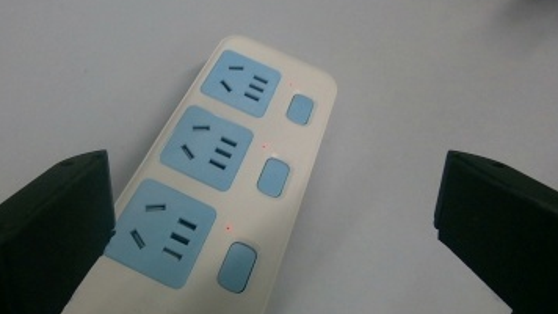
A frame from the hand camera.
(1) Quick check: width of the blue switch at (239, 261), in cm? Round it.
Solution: Approximately 1 centimeter.
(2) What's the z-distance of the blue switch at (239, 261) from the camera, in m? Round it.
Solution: Estimated at 0.13 meters.
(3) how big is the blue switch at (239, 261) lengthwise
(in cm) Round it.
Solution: It's about 2 centimeters long.
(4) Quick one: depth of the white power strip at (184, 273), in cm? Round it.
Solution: Depth: 13 centimeters.
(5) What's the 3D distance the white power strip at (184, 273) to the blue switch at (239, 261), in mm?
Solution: 22 millimeters
